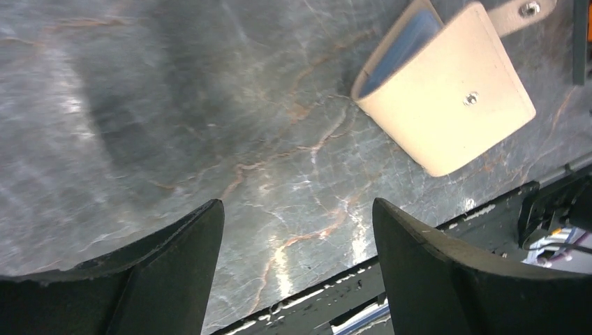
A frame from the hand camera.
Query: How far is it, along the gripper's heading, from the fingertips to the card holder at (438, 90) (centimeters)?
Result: 5.9
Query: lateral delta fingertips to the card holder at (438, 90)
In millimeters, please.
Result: right 80
